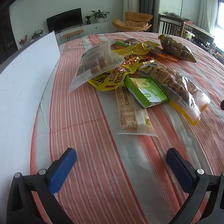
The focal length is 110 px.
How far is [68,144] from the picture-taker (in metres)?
0.119

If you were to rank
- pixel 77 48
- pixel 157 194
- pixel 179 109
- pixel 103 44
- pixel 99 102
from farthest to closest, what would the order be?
pixel 77 48, pixel 103 44, pixel 99 102, pixel 179 109, pixel 157 194

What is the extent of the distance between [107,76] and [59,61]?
21.3 centimetres

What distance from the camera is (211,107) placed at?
13.5 cm

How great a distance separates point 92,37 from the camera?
0.404 metres

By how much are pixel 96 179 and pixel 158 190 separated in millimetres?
67

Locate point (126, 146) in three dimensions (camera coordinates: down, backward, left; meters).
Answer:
(0.039, -0.113, -0.016)

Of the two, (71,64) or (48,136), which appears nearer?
(48,136)

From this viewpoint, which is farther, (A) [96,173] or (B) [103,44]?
(B) [103,44]

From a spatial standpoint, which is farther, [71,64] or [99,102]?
[71,64]

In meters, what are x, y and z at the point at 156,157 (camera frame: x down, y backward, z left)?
(0.050, -0.101, -0.049)

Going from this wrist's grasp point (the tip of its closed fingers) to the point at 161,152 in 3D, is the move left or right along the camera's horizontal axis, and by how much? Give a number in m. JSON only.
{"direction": "right", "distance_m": 0.045}

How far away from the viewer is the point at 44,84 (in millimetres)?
194

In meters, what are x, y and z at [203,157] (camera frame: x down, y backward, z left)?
(0.057, -0.089, -0.117)

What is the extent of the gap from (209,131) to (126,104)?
5.36 inches

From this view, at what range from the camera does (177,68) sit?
0.693ft

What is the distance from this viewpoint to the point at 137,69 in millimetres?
176

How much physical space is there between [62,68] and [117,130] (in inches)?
8.89

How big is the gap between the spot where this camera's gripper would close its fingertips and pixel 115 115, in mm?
41

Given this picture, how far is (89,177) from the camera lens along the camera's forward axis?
95mm

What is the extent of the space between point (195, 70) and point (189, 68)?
2.1cm

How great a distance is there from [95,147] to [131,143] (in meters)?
0.040

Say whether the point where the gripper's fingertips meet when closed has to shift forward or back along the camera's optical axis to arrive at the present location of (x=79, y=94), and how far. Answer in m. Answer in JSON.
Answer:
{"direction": "forward", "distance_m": 0.042}

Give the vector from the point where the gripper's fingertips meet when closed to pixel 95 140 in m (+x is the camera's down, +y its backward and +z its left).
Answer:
(-0.010, 0.007, 0.030)

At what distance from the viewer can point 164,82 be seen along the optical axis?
149 mm

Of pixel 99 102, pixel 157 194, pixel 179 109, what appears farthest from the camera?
pixel 99 102

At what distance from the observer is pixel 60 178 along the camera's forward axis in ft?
0.226
